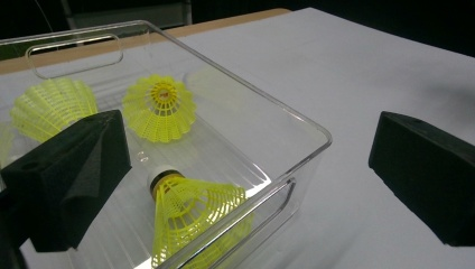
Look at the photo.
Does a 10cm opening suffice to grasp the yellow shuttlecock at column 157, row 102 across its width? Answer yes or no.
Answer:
Yes
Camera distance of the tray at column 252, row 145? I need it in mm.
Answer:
220mm
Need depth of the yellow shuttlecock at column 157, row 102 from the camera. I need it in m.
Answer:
0.244m
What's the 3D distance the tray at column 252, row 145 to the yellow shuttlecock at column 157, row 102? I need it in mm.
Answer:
105mm
